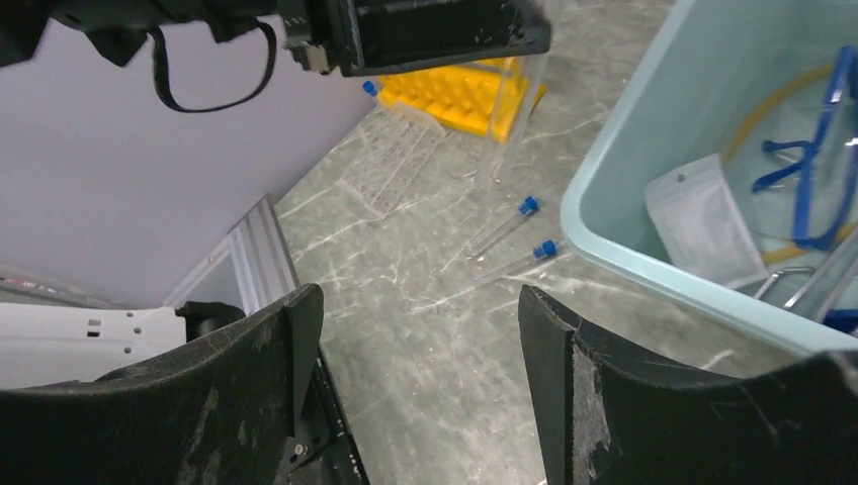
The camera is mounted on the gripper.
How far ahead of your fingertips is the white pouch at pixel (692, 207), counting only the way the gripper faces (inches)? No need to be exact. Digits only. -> 5
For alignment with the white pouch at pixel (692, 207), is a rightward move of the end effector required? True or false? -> True.
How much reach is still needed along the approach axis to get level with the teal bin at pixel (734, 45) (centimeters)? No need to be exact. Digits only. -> 23
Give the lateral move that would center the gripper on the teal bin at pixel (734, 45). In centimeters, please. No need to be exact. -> 22 right
